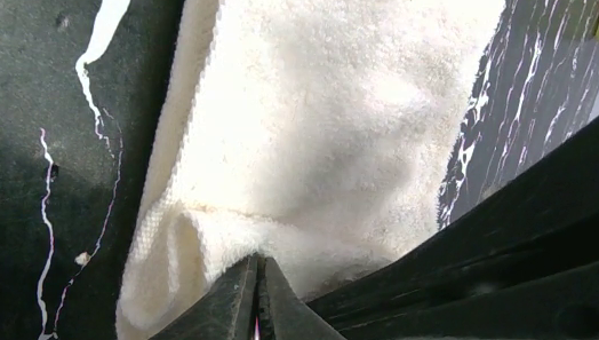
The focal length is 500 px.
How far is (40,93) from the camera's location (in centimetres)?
9.2

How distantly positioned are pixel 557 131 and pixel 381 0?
0.47m

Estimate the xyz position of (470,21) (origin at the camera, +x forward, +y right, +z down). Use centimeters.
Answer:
(20.1, 6.6, -5.7)

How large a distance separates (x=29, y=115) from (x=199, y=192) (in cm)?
4.3

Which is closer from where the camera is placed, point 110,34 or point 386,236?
point 110,34

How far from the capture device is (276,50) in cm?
12.7

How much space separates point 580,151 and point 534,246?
0.03 metres

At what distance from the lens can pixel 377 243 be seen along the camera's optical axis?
0.637ft

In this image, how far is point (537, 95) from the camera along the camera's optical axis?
425 millimetres

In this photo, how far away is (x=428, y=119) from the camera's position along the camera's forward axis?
19.7cm

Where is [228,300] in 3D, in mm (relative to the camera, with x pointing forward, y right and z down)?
(105, -16, 28)

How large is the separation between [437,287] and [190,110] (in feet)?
0.26

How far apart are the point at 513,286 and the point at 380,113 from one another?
7.0cm

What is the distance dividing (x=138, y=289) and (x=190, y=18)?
2.56 inches

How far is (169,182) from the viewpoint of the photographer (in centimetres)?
11.3

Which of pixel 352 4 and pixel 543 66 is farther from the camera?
pixel 543 66

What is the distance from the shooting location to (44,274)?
10.2 centimetres

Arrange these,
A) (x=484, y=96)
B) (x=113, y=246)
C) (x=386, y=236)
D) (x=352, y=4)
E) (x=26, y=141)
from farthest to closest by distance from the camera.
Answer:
(x=484, y=96)
(x=386, y=236)
(x=352, y=4)
(x=113, y=246)
(x=26, y=141)

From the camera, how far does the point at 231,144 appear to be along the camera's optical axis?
0.12m

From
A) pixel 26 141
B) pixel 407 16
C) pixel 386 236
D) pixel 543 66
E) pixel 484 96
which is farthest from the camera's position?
pixel 543 66

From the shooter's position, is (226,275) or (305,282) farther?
(305,282)

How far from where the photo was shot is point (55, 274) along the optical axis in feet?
0.34

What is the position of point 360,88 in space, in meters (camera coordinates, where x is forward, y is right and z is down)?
(0.157, 0.019, -0.025)
